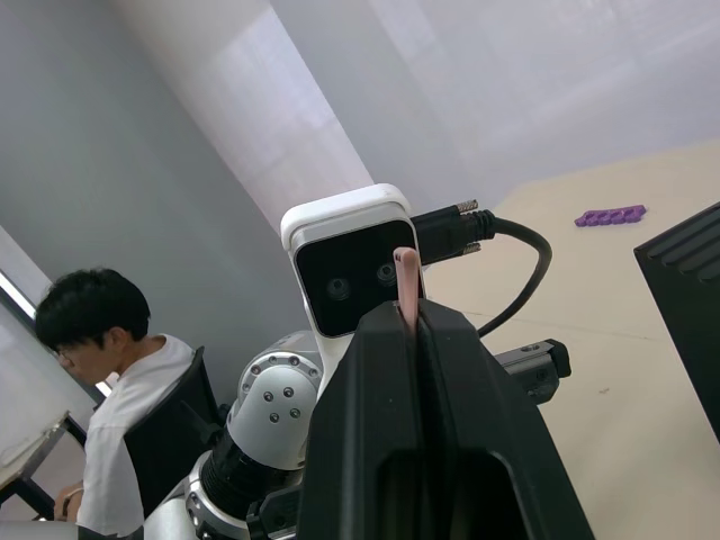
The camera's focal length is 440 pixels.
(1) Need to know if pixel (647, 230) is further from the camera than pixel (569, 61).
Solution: No
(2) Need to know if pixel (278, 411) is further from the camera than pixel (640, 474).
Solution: No
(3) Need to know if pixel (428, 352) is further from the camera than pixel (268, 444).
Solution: No
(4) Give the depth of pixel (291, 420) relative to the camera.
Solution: About 229 mm
